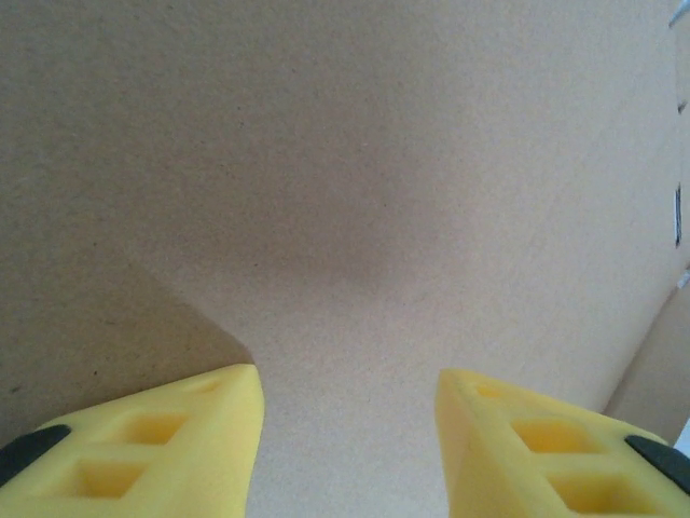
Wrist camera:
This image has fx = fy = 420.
farther from camera: the spot at pixel (498, 127) than the spot at pixel (355, 107)?
=> Yes.
which one closer to camera, the spot at pixel (326, 477) or the spot at pixel (239, 455)? Use a full sentence.
=> Of the spot at pixel (326, 477) and the spot at pixel (239, 455), the shallower in depth is the spot at pixel (239, 455).
Depth reading at the spot at pixel (71, 32)? Roughly is fine. Answer in a sentence.
=> The distance from the camera to the spot at pixel (71, 32) comes out to 6 cm.
The spot at pixel (71, 32) is how far from the spot at pixel (644, 323)? Roughly is fine. Use a full sentence.
=> A straight line from the spot at pixel (644, 323) to the spot at pixel (71, 32) would be 35 cm long.
The spot at pixel (355, 107) and the spot at pixel (239, 455): distance? Roughly is fine. Use a full sentence.
=> Measured in 3D, the distance from the spot at pixel (355, 107) to the spot at pixel (239, 455) is 7 cm.
The spot at pixel (498, 127) to the spot at pixel (326, 477), how far? Roughly is fine. Use a full sentence.
=> The estimated distance from the spot at pixel (326, 477) to the spot at pixel (498, 127) is 11 cm.
